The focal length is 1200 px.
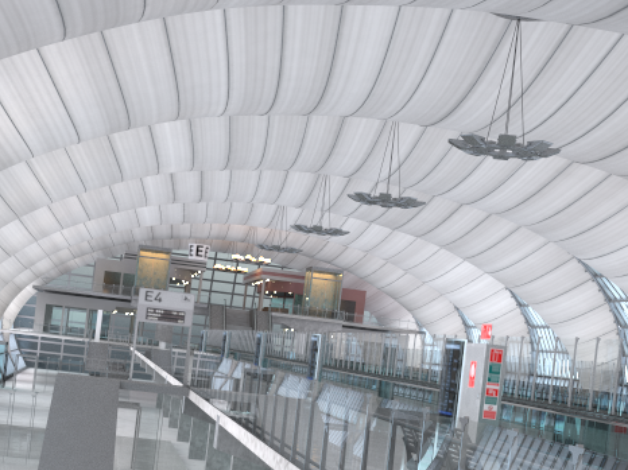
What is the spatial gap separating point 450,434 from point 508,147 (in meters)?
34.7

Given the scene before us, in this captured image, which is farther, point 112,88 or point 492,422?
point 112,88

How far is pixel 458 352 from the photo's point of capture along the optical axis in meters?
20.3

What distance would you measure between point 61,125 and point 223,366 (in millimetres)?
25533

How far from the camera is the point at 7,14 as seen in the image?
2918 cm

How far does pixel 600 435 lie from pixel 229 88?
108 feet

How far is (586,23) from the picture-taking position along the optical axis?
36.9 meters

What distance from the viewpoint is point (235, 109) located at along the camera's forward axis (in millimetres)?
50718

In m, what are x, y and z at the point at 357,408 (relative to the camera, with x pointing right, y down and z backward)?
(0.41, 1.64, -11.22)

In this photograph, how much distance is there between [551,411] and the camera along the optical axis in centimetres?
1888

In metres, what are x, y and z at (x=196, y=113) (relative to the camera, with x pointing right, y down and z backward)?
(-4.95, -5.05, -50.60)

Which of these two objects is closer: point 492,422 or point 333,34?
point 492,422

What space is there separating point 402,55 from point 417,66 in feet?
3.23

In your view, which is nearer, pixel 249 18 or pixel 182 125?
pixel 249 18

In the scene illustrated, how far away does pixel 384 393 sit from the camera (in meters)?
30.0

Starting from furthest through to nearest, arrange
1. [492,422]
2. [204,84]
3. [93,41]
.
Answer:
[204,84] → [93,41] → [492,422]

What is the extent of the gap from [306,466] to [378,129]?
51.8 metres

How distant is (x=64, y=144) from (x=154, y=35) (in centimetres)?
809

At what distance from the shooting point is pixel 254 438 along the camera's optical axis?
18163 millimetres

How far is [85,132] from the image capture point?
1919 inches

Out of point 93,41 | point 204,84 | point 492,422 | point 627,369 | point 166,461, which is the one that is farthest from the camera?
point 166,461

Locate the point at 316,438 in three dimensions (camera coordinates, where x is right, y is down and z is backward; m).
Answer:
(0.02, 2.25, -13.10)

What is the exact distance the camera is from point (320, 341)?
110ft
